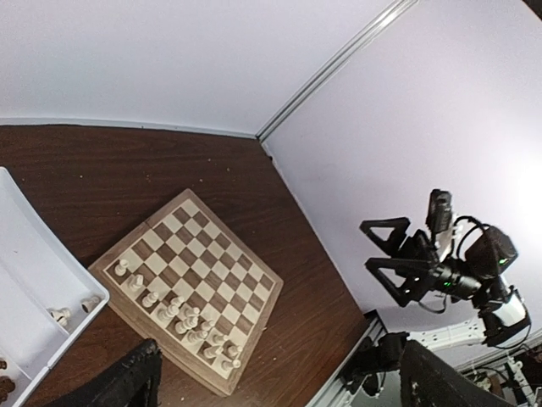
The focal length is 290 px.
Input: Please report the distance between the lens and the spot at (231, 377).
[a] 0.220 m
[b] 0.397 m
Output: b
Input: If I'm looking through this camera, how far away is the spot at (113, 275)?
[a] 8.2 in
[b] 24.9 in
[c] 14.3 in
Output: c
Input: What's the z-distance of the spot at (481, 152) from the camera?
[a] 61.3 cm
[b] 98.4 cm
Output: a
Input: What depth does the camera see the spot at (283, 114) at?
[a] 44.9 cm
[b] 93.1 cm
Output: b
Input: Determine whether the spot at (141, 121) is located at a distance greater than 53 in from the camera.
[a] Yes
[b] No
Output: b
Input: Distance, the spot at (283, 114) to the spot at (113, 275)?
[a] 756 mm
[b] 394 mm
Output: a
